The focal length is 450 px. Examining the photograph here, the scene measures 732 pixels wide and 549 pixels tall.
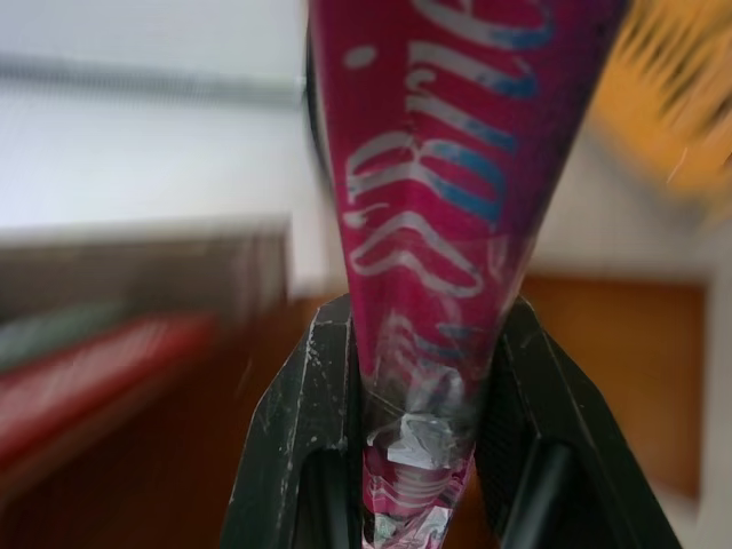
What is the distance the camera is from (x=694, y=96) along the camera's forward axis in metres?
0.26

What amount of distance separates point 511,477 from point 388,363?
0.075 ft

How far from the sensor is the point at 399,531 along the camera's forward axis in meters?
0.08

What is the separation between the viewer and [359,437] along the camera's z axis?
0.06 m

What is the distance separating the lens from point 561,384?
6.2 centimetres

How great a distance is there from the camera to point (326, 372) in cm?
6.5

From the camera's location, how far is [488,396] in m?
0.07

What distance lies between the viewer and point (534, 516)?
0.06m

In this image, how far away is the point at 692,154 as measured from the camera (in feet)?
0.85

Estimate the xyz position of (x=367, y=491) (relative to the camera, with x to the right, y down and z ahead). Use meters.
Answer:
(0.000, 0.036, 0.076)

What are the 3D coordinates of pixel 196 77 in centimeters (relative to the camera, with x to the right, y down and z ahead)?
(-27.3, -32.0, 71.8)

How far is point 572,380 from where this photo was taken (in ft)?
0.20

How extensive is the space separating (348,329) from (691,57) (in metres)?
0.29

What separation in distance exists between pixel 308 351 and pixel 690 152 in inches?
11.39

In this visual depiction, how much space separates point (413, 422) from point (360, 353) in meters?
0.01

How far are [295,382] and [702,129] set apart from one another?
0.29m

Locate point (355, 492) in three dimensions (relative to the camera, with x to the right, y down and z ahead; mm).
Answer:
(-1, 29, 60)

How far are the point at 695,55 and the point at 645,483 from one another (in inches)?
11.39
